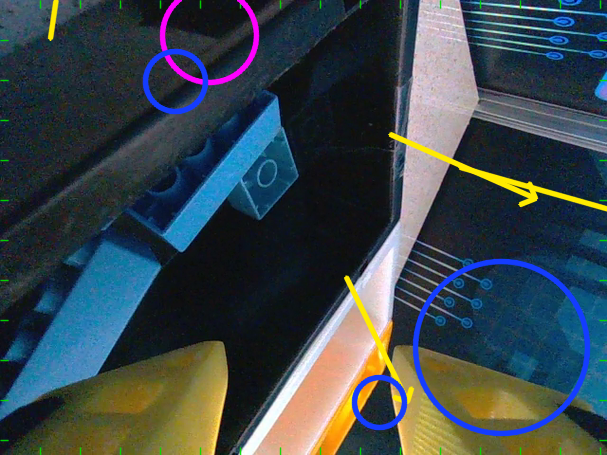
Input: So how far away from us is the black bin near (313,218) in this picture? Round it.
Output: ~7 in.
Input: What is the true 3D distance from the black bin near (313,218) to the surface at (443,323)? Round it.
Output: ~22 in.
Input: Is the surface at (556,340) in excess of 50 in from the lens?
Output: No.
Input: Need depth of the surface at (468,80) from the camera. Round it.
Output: ~19 in.
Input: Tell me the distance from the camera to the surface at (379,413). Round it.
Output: ~27 in.
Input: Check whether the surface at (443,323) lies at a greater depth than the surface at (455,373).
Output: Yes.
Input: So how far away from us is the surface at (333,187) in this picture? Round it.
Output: ~7 in.
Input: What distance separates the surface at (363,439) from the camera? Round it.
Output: ~28 in.
